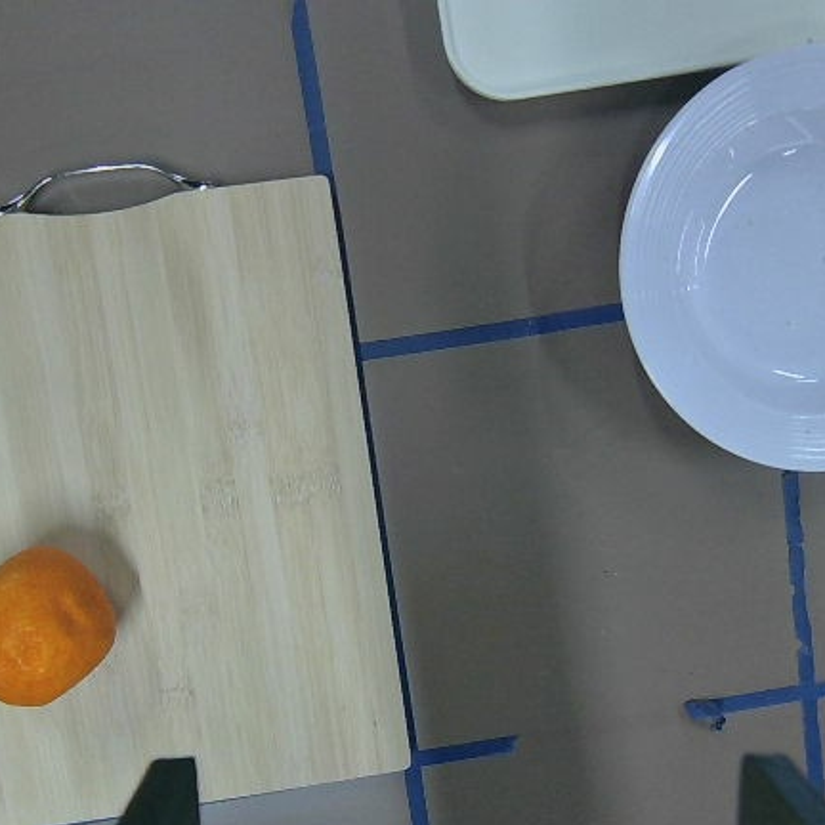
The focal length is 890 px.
(1) Which way — left or right — should the gripper slide to line up with the plate at (810, 237)?
Solution: right
(2) Which way along the image's horizontal axis does the plate at (810, 237) need to go to meet the orange at (29, 631)? Reply with left or right.
Solution: left
(3) Which way in the image, up or down, should the robot move the plate at (810, 237) to put it at the orange at (29, 631)?
Solution: down
